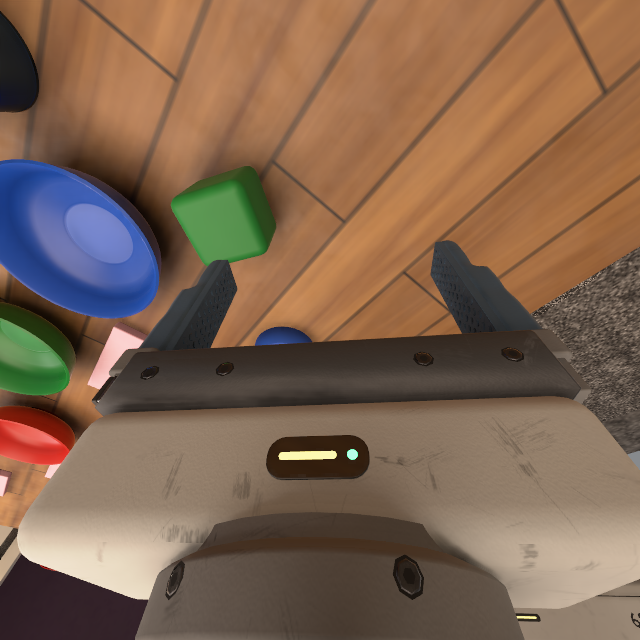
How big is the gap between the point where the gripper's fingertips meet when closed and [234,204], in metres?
0.092

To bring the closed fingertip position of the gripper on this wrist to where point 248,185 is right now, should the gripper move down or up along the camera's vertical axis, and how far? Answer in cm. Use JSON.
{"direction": "up", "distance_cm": 6.7}

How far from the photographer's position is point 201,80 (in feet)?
0.672

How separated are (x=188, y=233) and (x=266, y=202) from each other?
0.226 ft

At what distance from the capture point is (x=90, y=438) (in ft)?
0.203

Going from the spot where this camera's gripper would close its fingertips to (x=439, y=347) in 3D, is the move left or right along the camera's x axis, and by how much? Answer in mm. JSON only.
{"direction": "right", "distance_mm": 25}

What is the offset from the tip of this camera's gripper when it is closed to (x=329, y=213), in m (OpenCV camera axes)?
(0.003, -0.066, 0.099)

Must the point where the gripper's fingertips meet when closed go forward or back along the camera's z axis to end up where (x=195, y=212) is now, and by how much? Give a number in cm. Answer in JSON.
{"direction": "forward", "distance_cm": 4.4}

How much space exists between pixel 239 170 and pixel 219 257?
67 millimetres

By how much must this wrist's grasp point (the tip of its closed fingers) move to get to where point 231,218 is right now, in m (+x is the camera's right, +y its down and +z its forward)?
(-0.069, -0.043, 0.046)

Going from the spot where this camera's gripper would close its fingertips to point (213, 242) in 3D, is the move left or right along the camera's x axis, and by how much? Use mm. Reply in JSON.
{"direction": "left", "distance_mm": 86}

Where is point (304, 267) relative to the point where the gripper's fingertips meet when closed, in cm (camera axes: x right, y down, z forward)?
(-2.1, -2.4, 13.4)

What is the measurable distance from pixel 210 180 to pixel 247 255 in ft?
0.203

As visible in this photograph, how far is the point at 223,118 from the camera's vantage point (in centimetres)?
21.8

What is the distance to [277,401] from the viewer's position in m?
0.066

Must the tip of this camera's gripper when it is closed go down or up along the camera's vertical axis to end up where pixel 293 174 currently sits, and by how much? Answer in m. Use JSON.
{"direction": "up", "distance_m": 0.092}

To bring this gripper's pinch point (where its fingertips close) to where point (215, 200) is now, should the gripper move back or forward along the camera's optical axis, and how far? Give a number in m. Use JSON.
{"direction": "forward", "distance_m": 0.039}

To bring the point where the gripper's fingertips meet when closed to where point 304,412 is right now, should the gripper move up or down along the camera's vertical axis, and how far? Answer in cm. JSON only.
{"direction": "down", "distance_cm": 4.9}

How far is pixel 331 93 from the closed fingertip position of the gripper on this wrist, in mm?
141

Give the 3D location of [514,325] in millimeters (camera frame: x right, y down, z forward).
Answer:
(63, 2, 94)
